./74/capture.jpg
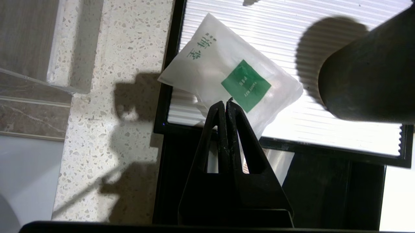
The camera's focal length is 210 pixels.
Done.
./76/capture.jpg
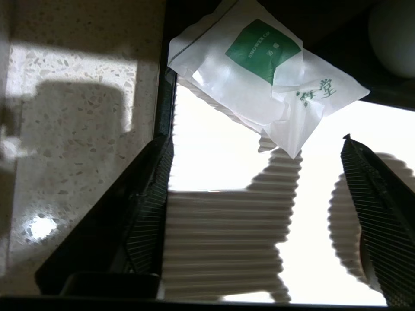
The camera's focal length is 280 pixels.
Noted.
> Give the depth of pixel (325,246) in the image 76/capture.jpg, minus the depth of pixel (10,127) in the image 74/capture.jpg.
-30.5 cm
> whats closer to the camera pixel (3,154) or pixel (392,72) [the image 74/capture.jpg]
pixel (392,72)
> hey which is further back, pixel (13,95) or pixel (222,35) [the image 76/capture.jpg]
pixel (13,95)
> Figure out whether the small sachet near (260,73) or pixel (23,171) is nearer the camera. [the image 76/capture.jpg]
the small sachet near (260,73)
